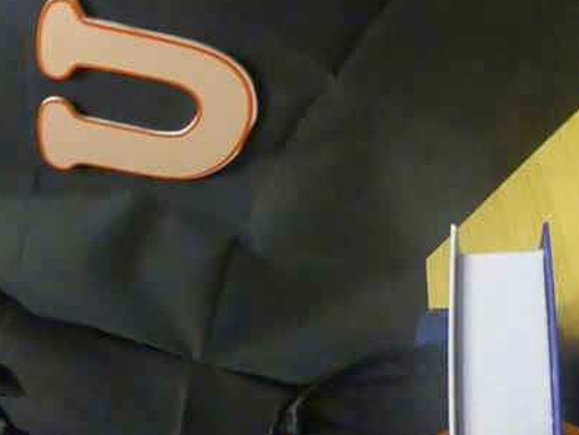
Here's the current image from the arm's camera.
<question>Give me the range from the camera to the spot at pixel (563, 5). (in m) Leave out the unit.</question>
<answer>0.381</answer>
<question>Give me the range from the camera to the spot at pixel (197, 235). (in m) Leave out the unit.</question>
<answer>0.721</answer>
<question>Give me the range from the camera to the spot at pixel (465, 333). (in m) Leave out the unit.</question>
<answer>0.127</answer>
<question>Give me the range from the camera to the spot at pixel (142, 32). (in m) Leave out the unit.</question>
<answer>0.427</answer>
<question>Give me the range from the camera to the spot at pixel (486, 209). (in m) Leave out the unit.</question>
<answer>0.642</answer>
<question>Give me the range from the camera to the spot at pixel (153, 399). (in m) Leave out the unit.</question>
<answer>0.746</answer>
